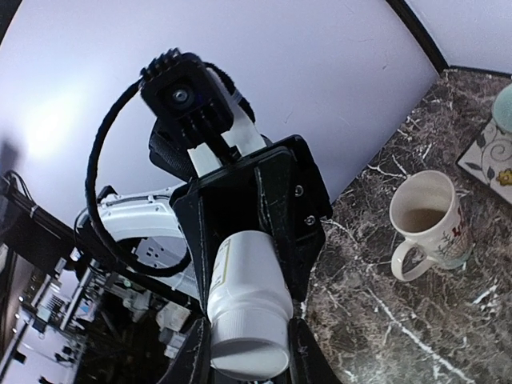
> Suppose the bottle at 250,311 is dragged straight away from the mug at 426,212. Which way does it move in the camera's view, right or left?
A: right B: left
B
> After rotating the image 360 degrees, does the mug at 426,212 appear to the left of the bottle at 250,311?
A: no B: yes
A
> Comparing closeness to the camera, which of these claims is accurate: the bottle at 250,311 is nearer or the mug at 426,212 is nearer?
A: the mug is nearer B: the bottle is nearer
B
